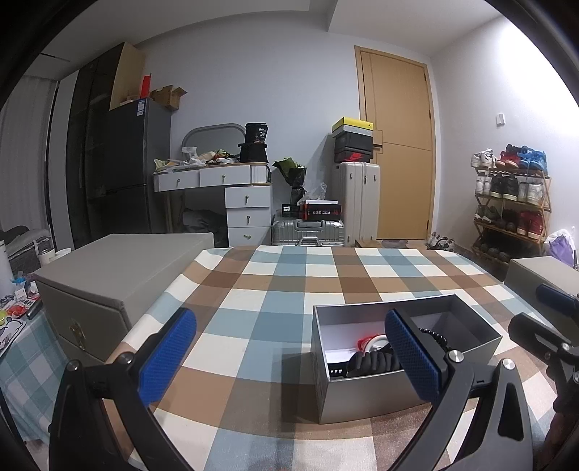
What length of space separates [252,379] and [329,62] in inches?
97.74

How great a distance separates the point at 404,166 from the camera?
6.492ft

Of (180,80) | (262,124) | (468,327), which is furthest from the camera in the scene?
(180,80)

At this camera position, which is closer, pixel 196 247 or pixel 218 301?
pixel 218 301

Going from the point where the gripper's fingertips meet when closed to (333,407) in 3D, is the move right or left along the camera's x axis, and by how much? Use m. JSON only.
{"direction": "right", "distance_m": 0.033}

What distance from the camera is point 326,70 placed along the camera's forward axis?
166.0 centimetres

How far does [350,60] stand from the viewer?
1.62 metres

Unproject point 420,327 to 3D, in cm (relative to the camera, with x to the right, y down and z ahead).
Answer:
(15.7, 9.7, 22.4)

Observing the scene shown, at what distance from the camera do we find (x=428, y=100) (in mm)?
1728

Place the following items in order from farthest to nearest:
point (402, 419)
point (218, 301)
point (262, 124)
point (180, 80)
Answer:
point (180, 80), point (262, 124), point (218, 301), point (402, 419)

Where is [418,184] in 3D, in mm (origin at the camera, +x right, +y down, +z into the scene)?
(1367, -667, 2034)

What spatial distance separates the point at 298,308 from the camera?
0.32 m

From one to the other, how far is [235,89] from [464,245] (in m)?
2.66

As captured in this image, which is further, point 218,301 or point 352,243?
point 352,243

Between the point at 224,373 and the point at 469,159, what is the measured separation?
2.36 m

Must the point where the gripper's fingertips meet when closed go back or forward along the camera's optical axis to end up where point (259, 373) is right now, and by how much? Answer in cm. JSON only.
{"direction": "forward", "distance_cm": 7.0}

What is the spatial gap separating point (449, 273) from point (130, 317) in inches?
24.13

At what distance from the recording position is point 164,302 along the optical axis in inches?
11.82

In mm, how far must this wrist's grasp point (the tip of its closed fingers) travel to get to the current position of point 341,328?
118

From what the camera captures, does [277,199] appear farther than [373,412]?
Yes

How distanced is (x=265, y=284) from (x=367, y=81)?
233.6cm

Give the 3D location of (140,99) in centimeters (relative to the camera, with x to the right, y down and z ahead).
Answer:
(-124.3, -123.4, 122.7)

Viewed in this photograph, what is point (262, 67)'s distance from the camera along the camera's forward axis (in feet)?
5.37

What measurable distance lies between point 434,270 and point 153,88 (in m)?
2.78

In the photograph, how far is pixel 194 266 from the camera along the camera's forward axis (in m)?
0.42

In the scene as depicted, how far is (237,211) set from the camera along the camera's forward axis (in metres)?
1.62

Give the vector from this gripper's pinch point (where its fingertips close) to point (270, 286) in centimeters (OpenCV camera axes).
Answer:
(-3.4, 3.4, 25.8)
